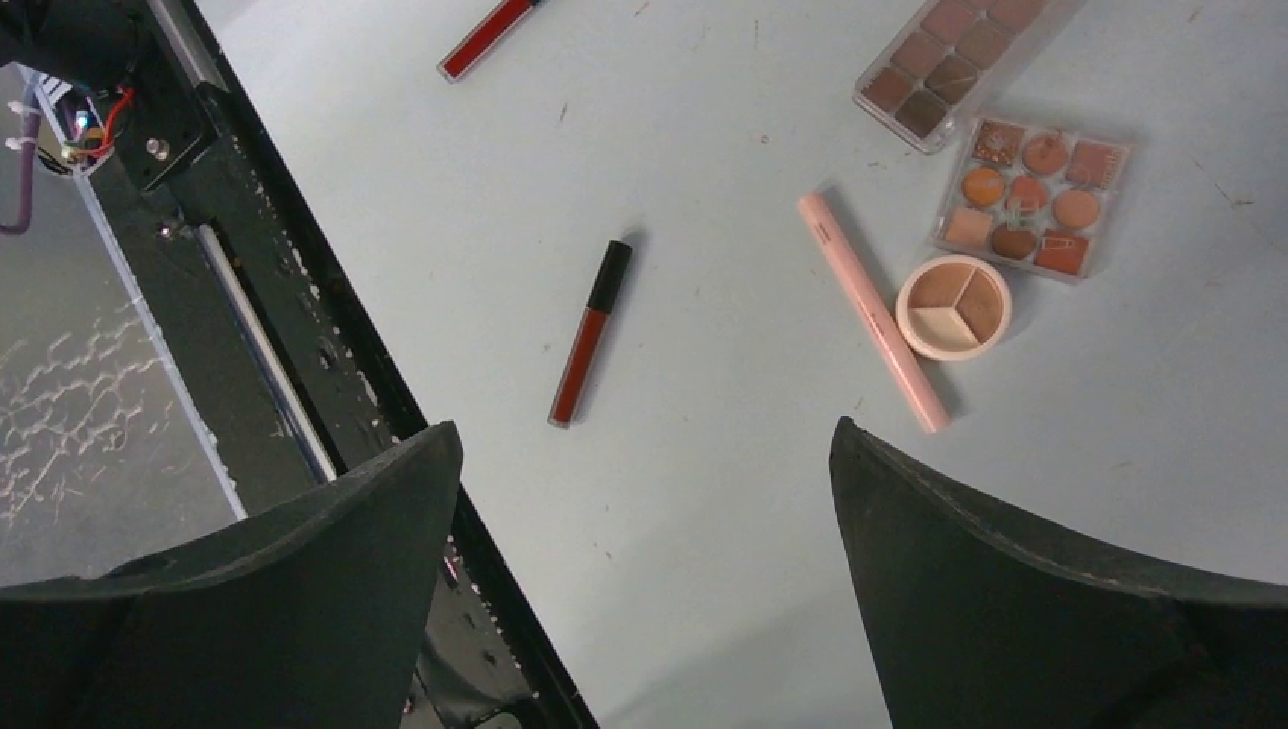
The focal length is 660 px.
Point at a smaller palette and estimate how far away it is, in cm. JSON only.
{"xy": [1030, 196], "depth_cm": 30.3}
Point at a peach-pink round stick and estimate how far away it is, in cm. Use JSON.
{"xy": [906, 368], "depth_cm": 30.9}
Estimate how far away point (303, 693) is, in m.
0.08
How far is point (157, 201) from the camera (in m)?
0.44
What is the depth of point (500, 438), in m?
0.37
